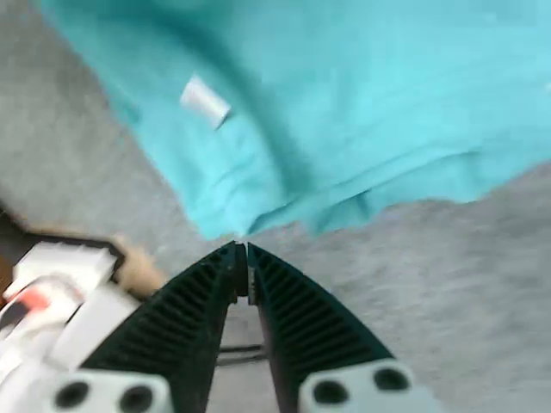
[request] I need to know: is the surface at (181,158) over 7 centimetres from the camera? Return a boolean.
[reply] True
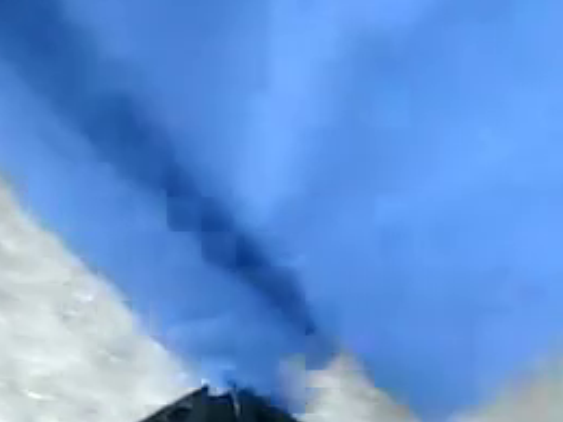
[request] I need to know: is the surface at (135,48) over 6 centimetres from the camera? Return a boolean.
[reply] True
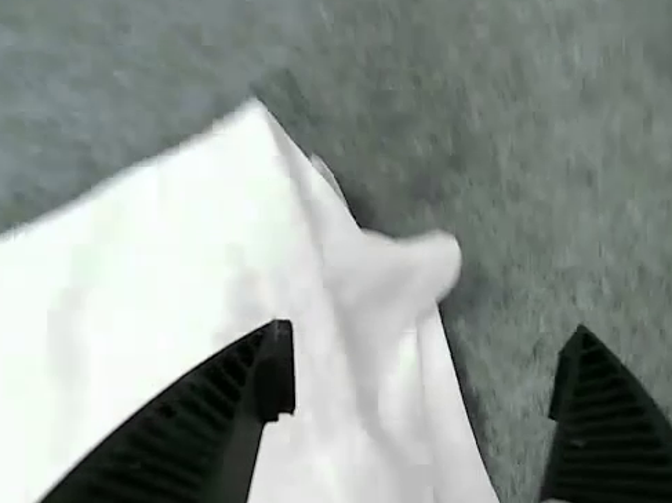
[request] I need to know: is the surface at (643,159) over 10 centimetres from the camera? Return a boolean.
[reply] True
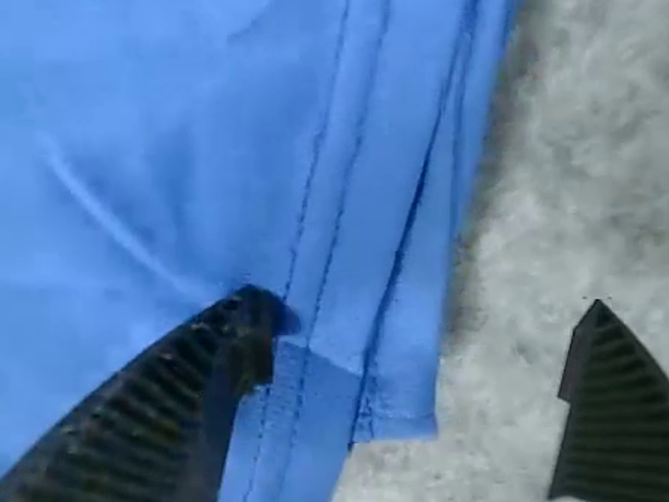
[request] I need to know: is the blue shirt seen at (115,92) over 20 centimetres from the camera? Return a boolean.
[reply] False
